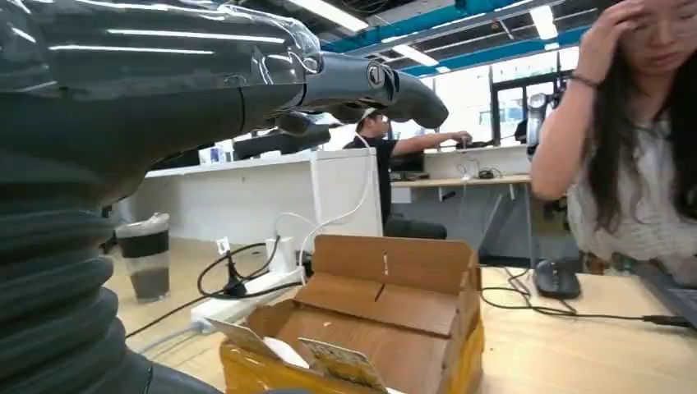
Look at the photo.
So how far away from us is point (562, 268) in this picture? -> 55.2 cm
